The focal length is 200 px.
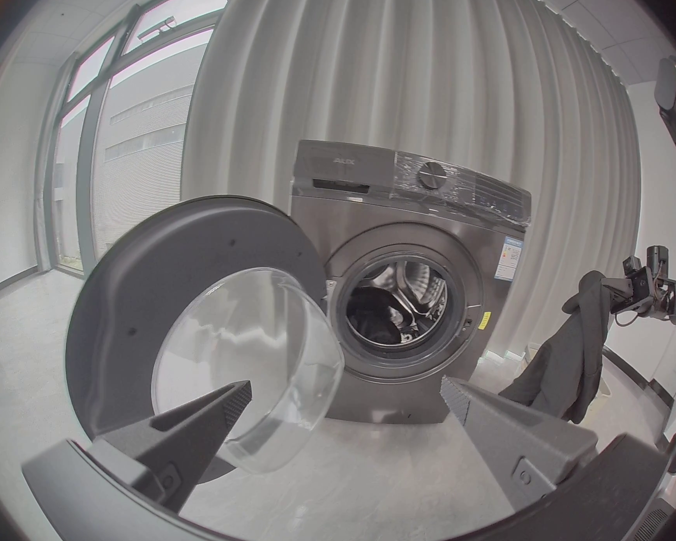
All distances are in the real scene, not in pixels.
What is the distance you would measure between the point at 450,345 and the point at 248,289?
1.754ft

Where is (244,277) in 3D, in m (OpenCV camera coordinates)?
(-0.109, 0.008, 0.224)

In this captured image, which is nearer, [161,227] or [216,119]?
[161,227]

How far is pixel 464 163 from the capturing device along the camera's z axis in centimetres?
72.0

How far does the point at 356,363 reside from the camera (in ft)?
1.762

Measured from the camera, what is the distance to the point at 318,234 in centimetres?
44.0

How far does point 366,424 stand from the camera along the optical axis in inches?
23.79

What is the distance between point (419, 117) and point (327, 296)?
2.755 ft

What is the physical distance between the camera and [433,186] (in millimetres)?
371

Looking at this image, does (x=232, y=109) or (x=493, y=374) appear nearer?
(x=232, y=109)

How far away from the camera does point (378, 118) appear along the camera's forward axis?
712 mm

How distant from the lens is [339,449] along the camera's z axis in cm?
50.3

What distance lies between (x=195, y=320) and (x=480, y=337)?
2.085 feet

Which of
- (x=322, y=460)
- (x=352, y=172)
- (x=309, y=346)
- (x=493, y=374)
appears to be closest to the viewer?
(x=309, y=346)

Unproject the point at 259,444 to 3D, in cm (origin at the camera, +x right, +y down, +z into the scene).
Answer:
(-13.2, 28.5, 25.4)

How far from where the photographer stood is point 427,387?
0.537 metres

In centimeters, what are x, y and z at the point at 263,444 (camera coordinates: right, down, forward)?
(-12.4, 28.6, 25.5)

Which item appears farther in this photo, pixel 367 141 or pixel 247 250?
pixel 367 141

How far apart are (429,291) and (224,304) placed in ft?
2.487

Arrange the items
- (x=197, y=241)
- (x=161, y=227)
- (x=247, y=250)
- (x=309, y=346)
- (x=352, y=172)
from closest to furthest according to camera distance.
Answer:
(x=161, y=227), (x=197, y=241), (x=247, y=250), (x=309, y=346), (x=352, y=172)

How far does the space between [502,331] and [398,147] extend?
116.1 cm

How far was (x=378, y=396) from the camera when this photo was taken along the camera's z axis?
55.7 cm

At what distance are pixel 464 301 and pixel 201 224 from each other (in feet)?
1.815
